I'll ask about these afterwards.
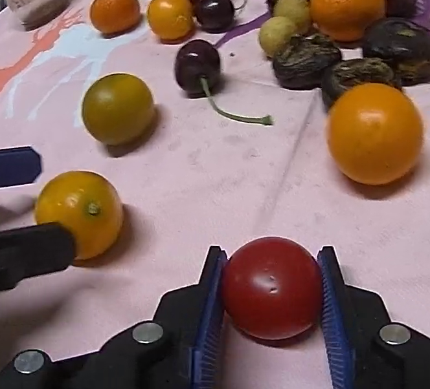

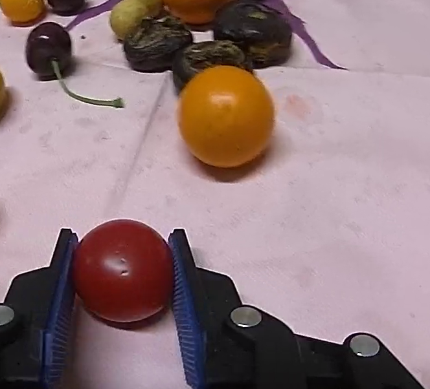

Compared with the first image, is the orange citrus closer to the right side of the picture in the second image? no
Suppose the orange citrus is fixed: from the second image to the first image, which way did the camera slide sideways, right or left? left
